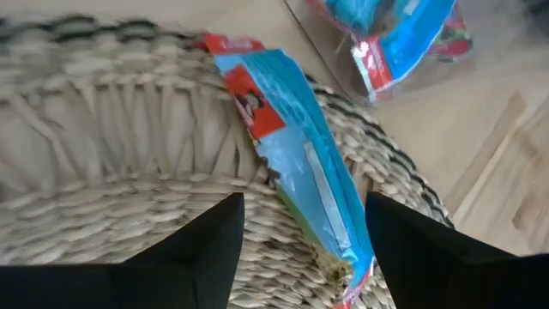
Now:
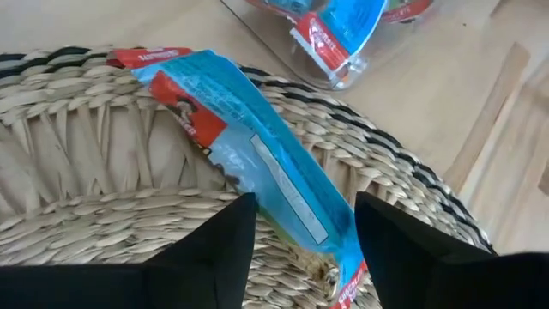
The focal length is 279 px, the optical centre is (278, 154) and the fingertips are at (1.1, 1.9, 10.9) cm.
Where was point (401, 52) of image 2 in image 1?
[432, 85]
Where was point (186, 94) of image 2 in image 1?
[258, 91]
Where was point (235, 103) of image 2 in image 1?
[300, 109]
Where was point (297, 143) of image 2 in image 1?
[339, 155]
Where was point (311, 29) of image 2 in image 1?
[369, 52]
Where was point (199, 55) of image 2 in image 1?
[272, 54]
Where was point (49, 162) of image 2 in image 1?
[112, 132]
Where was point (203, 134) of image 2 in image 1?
[259, 128]
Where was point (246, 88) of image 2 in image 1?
[309, 97]
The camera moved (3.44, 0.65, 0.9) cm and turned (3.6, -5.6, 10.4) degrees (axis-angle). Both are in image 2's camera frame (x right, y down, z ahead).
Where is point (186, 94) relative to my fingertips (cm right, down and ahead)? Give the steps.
In image 1: (258, 91)
Lens distortion: small
With the camera's turn undone = (258, 91) rotated by (-3.6, 5.6, -10.4) degrees = (276, 111)
Parallax in x = 276 − 186 = 90 px
Pixels from centre = 276 − 278 = -2 px
Depth = (focal length × move right − pixels from centre × move ahead) / parallax = (279 × 3.44 − (-2) × 0.9) / 90 = (959.76 − (-1.8)) / 90 = 961.56 / 90 = 10.7 cm
Right of the camera = (x − centre x) × depth / focal length = (186 − 278) × 10.7 / 279 = -3.5 cm
Down from the camera = (y − centre y) × depth / focal length = (94 − 154) × 10.7 / 279 = -2.3 cm
Offset = (right, down, depth) − fingertips = (-3.5, -2.3, 10.7) − (1.1, 1.9, 10.9) = (-4.6, -4.2, -0.2) cm
If I closed now, would that point be between the fingertips? no
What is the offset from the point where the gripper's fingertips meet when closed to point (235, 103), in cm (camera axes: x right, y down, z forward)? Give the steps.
In image 1: (300, 109)
Lens distortion: small
With the camera's turn undone = (300, 109) rotated by (-3.6, 5.6, -10.4) degrees = (320, 121)
Parallax in x = 320 − 235 = 85 px
Pixels from centre = 320 − 278 = 42 px
Depth = (focal length × move right − pixels from centre × move ahead) / parallax = (279 × 3.44 − 42 × 0.9) / 85 = (959.76 − 37.8) / 85 = 921.96 / 85 = 10.8 cm
Right of the camera = (x − centre x) × depth / focal length = (235 − 278) × 10.8 / 279 = -1.7 cm
Down from the camera = (y − centre y) × depth / focal length = (103 − 154) × 10.8 / 279 = -2.0 cm
Offset = (right, down, depth) − fingertips = (-1.7, -2.0, 10.8) − (1.1, 1.9, 10.9) = (-2.8, -3.9, -0.1) cm
If I closed now, would that point be between the fingertips? no
